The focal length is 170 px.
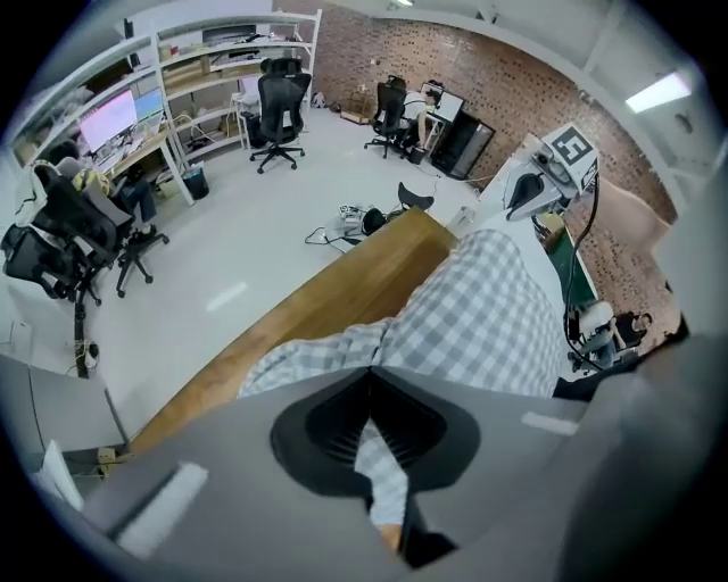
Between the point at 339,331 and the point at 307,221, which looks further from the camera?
the point at 307,221

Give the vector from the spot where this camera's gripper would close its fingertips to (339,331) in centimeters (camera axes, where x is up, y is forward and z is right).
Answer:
(-4.1, 21.7, -4.9)

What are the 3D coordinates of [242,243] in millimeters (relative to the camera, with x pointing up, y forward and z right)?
(272, 1073, -828)

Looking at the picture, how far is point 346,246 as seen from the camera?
1.110 m

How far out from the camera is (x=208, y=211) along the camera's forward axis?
1.115 metres

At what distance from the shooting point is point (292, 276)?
1051mm

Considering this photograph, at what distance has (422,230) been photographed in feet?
1.609

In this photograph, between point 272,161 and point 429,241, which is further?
point 272,161

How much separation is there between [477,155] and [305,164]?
2.430 m

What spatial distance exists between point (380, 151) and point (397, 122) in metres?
0.526

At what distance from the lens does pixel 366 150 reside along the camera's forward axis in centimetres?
202.2

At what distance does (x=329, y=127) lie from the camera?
2.200 metres

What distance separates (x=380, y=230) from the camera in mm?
466

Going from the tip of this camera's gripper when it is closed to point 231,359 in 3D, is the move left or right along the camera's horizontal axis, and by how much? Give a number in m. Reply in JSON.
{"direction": "left", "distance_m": 0.244}

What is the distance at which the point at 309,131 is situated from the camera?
2.026 metres

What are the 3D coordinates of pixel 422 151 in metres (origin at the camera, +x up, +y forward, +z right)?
(1.839, 2.028, 0.865)

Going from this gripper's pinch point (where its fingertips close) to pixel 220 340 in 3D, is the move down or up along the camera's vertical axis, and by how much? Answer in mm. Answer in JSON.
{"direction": "down", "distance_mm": 273}

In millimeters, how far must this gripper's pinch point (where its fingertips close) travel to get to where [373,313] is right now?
245

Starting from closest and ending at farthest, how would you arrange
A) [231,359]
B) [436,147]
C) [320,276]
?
[231,359] < [320,276] < [436,147]

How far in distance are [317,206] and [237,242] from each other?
2.272ft

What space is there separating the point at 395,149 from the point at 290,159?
1622 millimetres

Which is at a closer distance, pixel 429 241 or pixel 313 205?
pixel 429 241

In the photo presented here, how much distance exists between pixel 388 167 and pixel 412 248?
1985 millimetres

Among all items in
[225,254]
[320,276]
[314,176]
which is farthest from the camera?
[314,176]

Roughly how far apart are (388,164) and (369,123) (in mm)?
1564

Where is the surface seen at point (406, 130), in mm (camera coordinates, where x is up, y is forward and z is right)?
(1998, 1803, 598)

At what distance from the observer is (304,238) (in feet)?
3.918
